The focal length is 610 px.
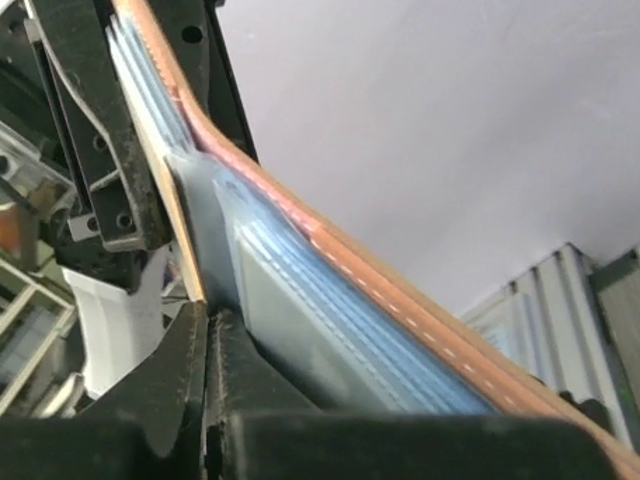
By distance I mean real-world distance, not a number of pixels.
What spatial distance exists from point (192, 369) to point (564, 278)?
635mm

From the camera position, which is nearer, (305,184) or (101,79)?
(101,79)

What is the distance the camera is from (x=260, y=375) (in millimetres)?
96

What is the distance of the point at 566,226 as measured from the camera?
69.2cm

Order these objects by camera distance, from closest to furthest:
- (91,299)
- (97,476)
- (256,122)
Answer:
(97,476) → (91,299) → (256,122)

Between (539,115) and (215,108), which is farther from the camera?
(539,115)

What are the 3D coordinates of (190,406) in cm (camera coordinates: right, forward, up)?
(-1.8, 8.1, -2.3)

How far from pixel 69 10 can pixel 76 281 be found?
0.217 metres

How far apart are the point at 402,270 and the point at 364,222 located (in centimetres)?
8.0

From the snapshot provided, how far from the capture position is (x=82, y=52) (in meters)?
0.194

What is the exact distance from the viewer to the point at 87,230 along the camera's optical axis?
22.4cm

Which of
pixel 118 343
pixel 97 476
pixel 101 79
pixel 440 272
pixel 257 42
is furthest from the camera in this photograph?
pixel 440 272

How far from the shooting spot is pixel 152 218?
0.163 m

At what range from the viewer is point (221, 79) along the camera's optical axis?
0.714 feet

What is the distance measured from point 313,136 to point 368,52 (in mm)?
106

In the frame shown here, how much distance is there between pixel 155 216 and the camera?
0.162 meters

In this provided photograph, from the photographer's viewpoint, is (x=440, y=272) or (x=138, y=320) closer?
(x=138, y=320)

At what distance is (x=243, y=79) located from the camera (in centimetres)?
63.9

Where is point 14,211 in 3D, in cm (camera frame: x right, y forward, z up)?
(-32.7, 60.9, 3.1)

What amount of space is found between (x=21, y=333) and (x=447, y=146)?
392.9 cm

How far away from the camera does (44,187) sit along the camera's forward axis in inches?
28.20

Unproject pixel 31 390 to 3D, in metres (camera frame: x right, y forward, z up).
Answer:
(-1.866, 3.685, -0.984)

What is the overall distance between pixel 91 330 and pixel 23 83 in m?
0.190
